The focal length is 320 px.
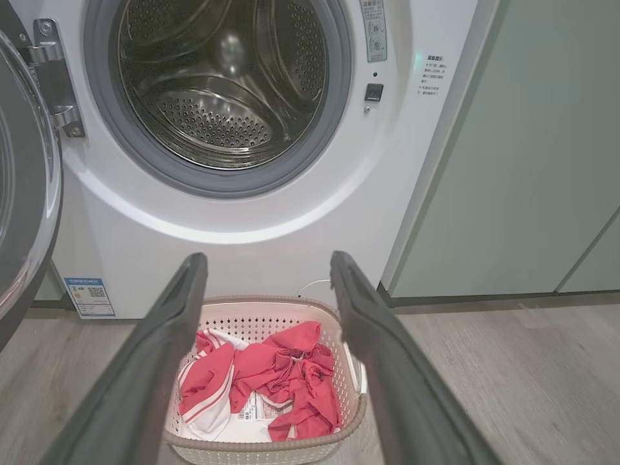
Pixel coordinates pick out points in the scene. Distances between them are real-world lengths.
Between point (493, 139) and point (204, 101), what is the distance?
60.6 centimetres

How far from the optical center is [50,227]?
266mm

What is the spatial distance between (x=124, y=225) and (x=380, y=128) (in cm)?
42.5

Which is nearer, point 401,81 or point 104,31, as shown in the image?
point 104,31

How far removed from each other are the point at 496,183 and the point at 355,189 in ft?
0.800

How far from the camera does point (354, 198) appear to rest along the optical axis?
20.54 inches

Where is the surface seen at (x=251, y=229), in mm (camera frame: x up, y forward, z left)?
(6, 553, 104)

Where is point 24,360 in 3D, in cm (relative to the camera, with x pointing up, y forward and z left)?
(-25.4, 56.5, 56.2)

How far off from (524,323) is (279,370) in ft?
2.063

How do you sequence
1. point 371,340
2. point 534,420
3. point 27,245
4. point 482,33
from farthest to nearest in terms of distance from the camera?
point 534,420 → point 482,33 → point 27,245 → point 371,340

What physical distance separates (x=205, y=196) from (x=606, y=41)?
60.9cm

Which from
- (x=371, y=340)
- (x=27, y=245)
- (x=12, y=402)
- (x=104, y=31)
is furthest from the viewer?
(x=12, y=402)

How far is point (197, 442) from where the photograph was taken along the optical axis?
375mm

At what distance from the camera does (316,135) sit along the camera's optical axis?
0.466 m

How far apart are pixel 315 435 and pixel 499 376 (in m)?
0.436

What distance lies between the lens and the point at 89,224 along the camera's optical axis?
1.564 feet

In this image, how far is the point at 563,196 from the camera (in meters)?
0.606

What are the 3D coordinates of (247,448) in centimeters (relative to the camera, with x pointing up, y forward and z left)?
(-25.9, 38.0, 7.6)

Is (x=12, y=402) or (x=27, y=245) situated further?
(x=12, y=402)

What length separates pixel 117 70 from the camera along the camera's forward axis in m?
0.377

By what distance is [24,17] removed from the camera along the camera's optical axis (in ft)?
1.024

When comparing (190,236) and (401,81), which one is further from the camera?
(190,236)

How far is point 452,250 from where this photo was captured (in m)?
0.645
